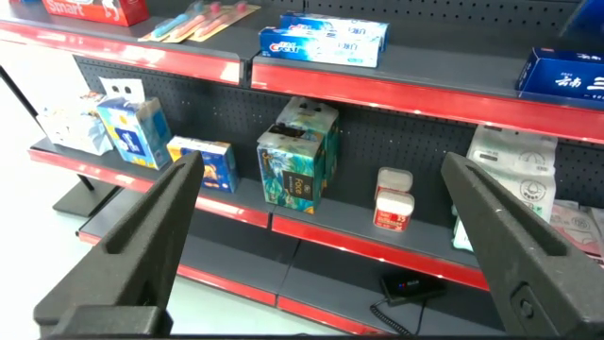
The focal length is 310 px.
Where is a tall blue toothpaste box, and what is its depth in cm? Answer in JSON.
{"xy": [135, 123], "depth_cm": 75.9}
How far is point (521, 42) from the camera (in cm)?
55.7
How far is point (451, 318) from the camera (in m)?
0.927
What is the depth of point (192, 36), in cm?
57.1
